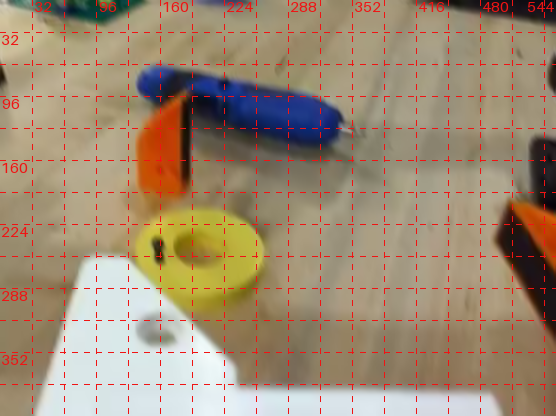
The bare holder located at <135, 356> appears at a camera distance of 12.3 cm.
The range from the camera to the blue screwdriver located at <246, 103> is 53.1 cm.
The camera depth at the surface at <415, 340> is 37.4 cm.
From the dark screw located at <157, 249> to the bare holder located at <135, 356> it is 26.1 cm.
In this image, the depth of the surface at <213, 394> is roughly 10.5 cm.
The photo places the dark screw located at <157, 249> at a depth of 37.9 cm.
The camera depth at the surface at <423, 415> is 10.6 cm.
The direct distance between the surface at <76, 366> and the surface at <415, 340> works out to 29.0 cm.
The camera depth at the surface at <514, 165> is 55.7 cm.
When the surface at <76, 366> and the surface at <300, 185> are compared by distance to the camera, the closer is the surface at <76, 366>.
